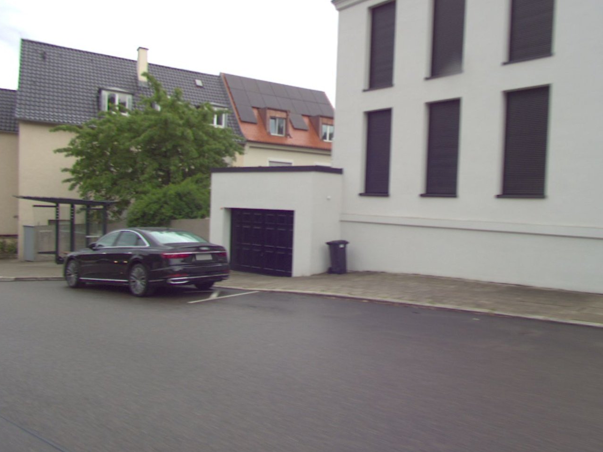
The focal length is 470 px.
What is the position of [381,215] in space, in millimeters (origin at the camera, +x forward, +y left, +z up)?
(12677, -2194, 286)

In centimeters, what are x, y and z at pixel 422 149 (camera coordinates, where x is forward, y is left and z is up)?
(1167, -308, 190)

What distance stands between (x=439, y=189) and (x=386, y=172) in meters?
1.81

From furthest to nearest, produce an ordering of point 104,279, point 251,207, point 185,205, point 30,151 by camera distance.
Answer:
point 30,151
point 185,205
point 251,207
point 104,279

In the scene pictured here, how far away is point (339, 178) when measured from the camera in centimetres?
1369

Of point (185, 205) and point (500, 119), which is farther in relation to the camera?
point (185, 205)

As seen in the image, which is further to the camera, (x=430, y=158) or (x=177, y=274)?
(x=430, y=158)

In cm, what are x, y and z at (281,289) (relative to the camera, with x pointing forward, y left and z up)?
(1079, 44, -141)

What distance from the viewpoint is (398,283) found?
10.5m

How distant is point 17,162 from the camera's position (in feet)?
94.1

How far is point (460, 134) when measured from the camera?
11024 millimetres

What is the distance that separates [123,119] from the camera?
65.4 ft

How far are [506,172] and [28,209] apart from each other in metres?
23.1

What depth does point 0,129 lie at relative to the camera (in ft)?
92.4

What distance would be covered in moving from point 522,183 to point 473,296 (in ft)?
9.57

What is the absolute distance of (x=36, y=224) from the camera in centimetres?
2477

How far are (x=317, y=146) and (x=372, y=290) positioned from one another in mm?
23041

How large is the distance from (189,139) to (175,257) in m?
9.54

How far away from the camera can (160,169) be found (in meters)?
21.4

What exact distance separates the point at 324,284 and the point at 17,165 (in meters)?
24.7

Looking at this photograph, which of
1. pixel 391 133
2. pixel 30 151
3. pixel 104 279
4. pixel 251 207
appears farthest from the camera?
pixel 30 151

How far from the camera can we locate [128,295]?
35.1 ft

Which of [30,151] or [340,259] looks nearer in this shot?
[340,259]
